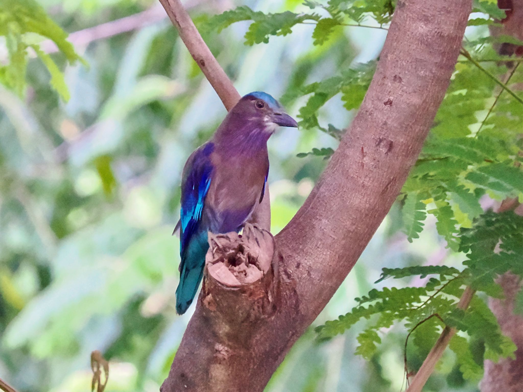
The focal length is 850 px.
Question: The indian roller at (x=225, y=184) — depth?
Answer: 103.4 centimetres

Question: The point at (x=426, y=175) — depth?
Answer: 89.3 centimetres

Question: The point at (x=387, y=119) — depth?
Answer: 80.6 centimetres

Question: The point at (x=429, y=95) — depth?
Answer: 79.9 centimetres

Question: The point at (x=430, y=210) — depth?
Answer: 89.3 centimetres

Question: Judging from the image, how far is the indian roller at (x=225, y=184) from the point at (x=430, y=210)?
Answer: 26.5 centimetres

